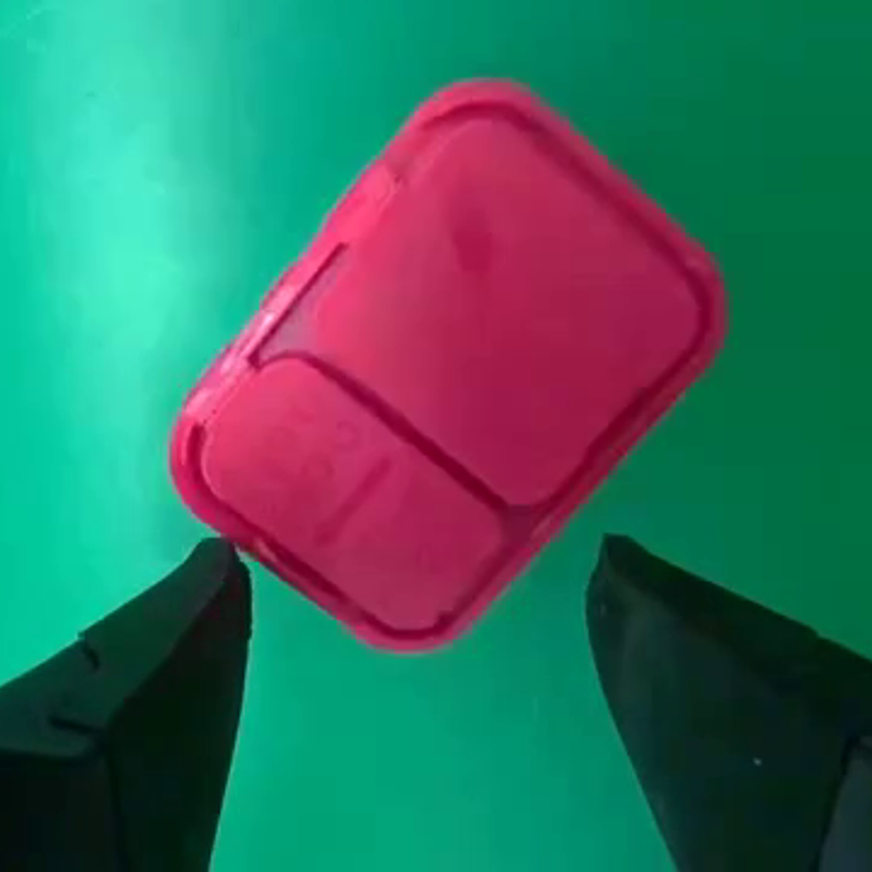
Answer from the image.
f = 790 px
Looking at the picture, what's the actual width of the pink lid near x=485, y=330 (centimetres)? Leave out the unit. 5.9
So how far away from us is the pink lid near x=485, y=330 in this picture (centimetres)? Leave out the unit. 8.9
